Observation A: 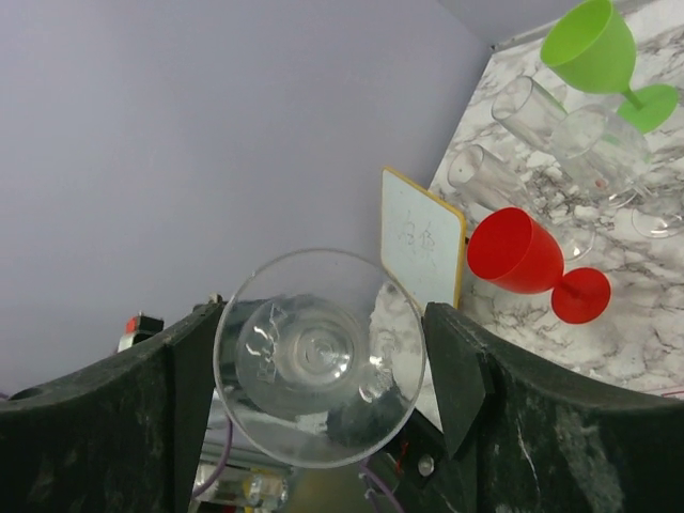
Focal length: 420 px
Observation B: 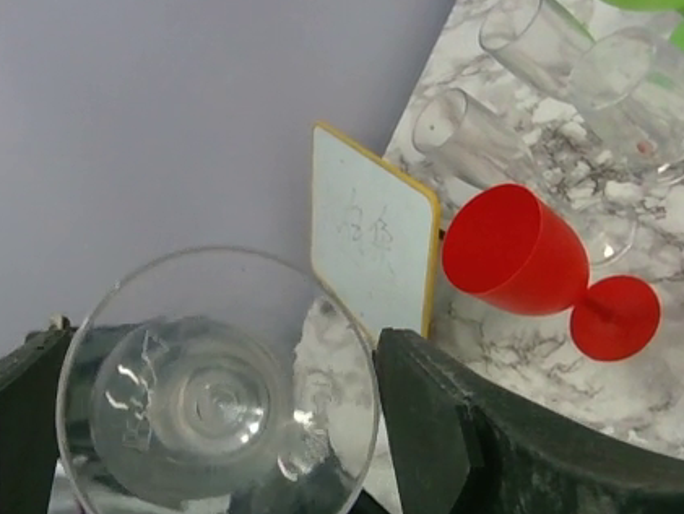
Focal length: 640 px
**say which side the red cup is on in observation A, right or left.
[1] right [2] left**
1

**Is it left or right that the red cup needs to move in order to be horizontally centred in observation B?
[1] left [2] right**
1

